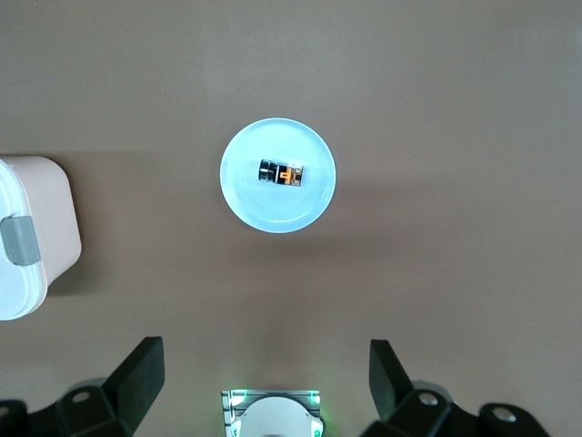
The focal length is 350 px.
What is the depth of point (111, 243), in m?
0.621
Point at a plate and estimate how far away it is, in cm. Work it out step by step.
Pixel: (250, 195)
Endpoints: (219, 175), (336, 175)
Size in pixels = 336 - 219 = 117 px
Real size ~ 18.6 cm
Depth = focal length * real size / size in pixels = 350 * 18.6 / 117 = 55.6 cm
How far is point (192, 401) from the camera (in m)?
0.714
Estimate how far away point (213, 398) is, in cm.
71.0
